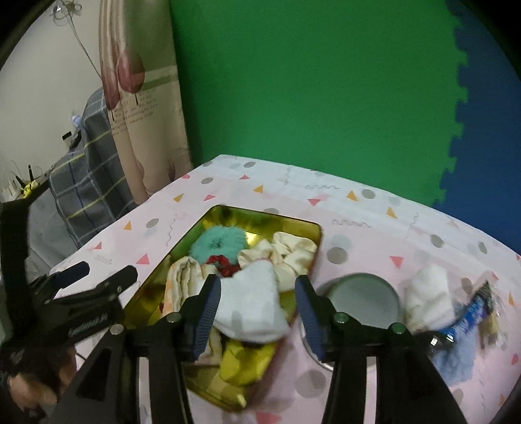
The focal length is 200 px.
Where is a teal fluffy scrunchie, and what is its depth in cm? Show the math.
Position in the image: (218, 240)
Edges: (192, 244), (247, 245)
Size in pixels = √((247 - 192)² + (245 - 244)²) = 55 px
Actual size ≈ 8.2 cm
Distance from the camera = focal length × actual size / size in pixels = 200 × 8.2 / 55 = 29.8 cm
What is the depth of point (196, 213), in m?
0.389
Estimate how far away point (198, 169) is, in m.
0.555
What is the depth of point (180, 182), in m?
0.511
